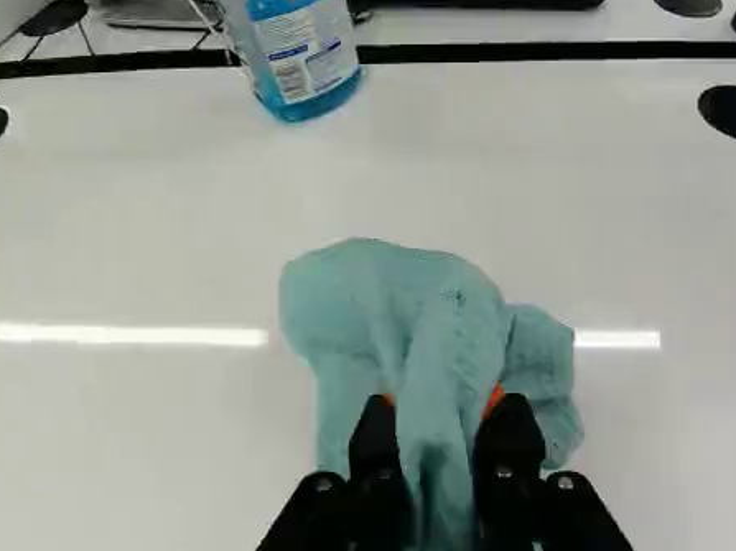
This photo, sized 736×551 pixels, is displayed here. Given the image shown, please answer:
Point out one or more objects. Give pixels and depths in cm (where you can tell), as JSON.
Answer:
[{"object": "green towel", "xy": [425, 333]}, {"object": "white table", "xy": [130, 464], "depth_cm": 27.4}]

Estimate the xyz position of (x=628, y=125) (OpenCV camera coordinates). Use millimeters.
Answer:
(261, -153, 372)

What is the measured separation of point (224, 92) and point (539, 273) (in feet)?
1.287

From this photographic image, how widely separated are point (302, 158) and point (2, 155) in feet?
1.022

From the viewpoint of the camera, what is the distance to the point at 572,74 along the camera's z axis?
425 mm

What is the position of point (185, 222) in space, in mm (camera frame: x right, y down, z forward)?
(-156, -44, 387)

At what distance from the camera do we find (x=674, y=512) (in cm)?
19.4

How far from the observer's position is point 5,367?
0.332 metres

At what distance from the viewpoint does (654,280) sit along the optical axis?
0.912ft

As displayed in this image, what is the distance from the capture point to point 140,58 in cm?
54.4

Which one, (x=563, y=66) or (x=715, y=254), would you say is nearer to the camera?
(x=715, y=254)

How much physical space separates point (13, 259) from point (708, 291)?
57.7 cm

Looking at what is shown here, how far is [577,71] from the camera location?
42.7cm

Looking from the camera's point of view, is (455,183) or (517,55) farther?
(517,55)

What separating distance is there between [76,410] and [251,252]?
0.163 m

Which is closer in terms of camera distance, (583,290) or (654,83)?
(583,290)

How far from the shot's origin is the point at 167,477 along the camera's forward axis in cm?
26.5

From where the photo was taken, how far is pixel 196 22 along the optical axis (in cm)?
54.1
